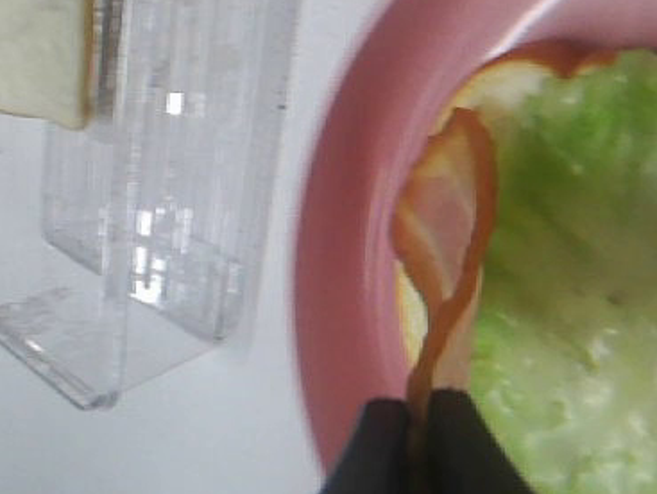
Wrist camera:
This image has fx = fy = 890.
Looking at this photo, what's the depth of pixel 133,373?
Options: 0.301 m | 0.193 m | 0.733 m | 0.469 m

0.301 m

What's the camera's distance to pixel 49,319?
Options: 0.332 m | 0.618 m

0.332 m

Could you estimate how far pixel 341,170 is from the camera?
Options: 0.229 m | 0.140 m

0.229 m

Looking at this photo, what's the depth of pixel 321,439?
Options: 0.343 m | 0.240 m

0.240 m

